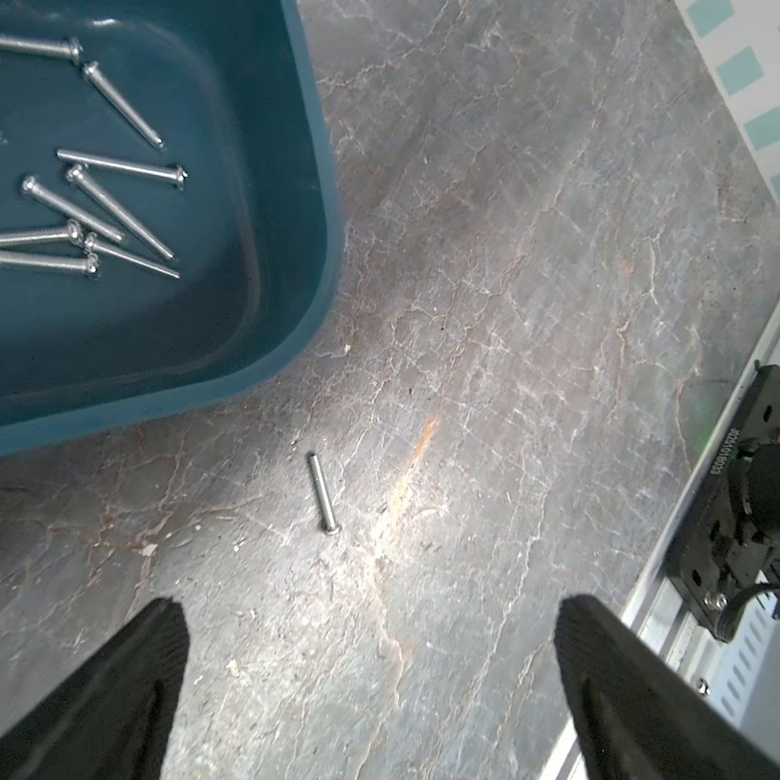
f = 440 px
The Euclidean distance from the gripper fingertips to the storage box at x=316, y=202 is 11.1 centimetres.
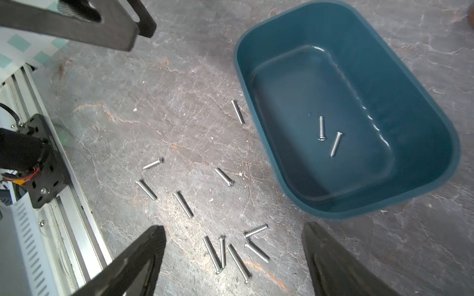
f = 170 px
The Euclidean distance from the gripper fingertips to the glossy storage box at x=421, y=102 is 22.2 centimetres.
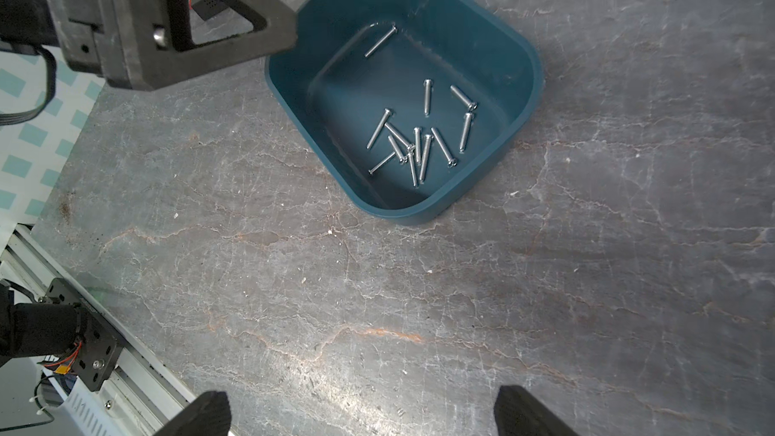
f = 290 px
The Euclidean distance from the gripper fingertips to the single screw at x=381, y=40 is 35.5 centimetres.
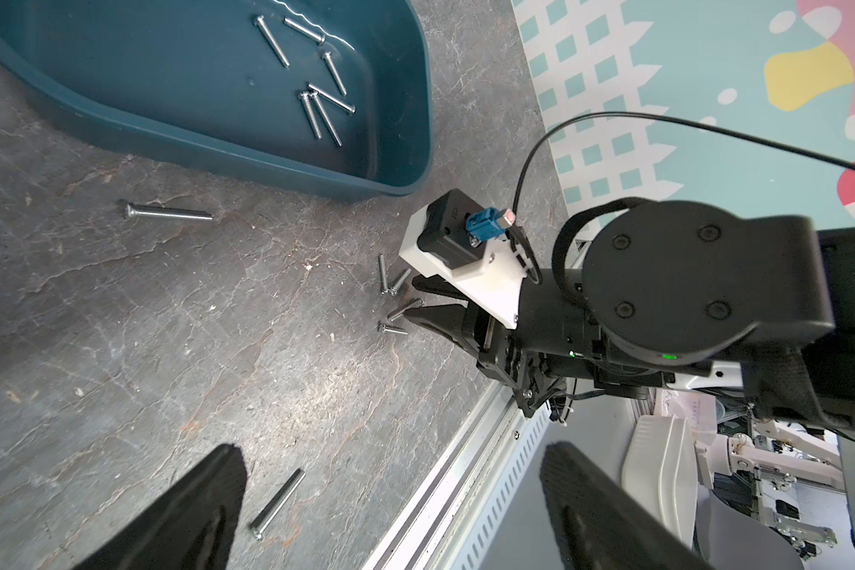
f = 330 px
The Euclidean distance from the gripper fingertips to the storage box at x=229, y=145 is 14.6 centimetres.
